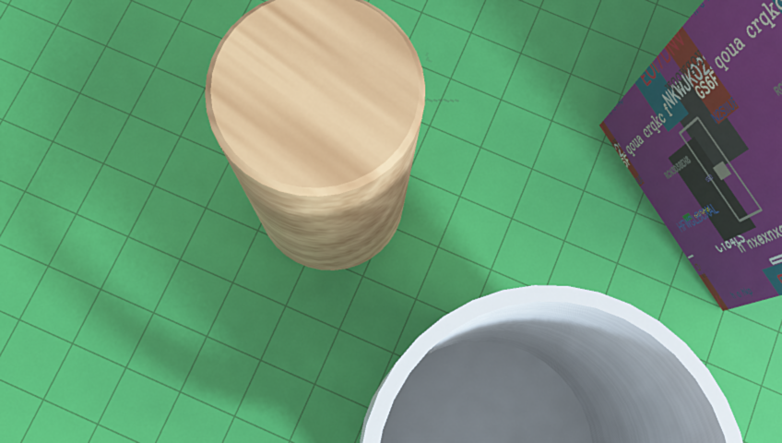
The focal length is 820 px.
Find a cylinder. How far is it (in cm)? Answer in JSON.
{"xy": [319, 124], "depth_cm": 16.1}
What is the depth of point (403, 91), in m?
0.164
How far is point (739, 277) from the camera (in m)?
0.227
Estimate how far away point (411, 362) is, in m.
0.148
